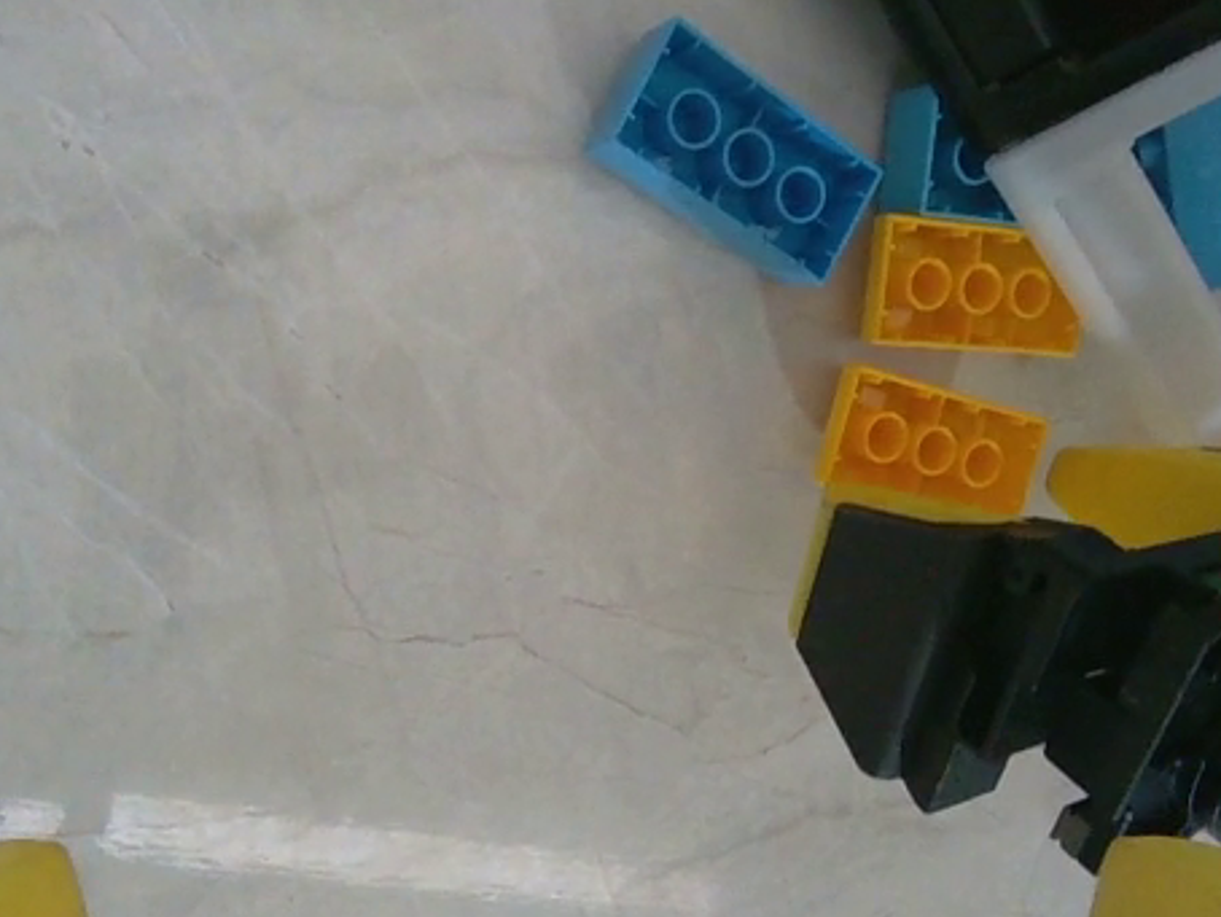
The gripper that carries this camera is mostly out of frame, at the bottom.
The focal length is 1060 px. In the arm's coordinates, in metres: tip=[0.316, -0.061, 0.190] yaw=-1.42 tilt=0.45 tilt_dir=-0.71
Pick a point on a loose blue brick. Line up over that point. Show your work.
Loose blue brick: pixel (732, 149)
Going straight down, the gripper lands at: (333, 531)
Error right in the image: about 0.093 m
Error up in the image: about 0.089 m
Image right, in the arm's axes = (cos(yaw), sin(yaw)) = (cos(-1.42), sin(-1.42)) = (0.150, -0.989)
Image up, in the arm's axes = (-sin(yaw), cos(yaw)) = (0.989, 0.150)
Move = error right * image right + error up * image up = 0.093 * (0.150, -0.989) + 0.089 * (0.989, 0.150) = (0.102, -0.079) m
Target = tip + move = (0.316, -0.061) + (0.102, -0.079) = (0.418, -0.140) m
Distance to move = sqrt(0.102^2 + (-0.079)^2) = 0.129 m
Lined up before moving (within 0.02 m)? 0.129 >= 0.02, so no
